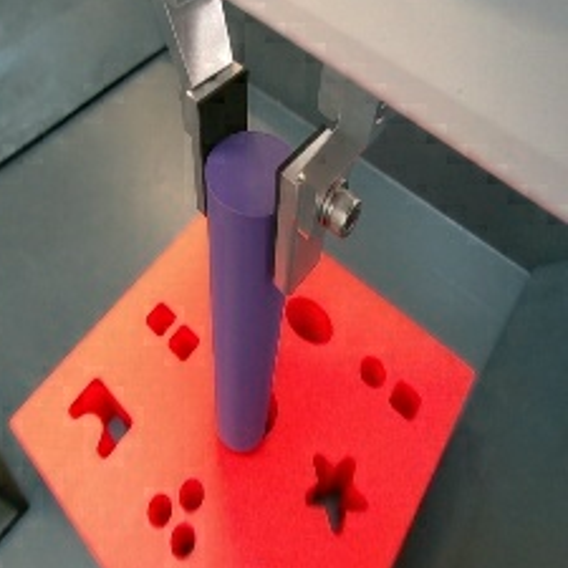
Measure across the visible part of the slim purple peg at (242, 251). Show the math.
Physical span: about 14.9 cm
Edges: (233, 447), (248, 132)
Apparent span = sqrt((248 - 233)^2 + (447 - 132)^2) = 315 px
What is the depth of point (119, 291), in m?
0.375
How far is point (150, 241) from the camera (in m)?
0.402
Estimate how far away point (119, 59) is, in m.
0.526
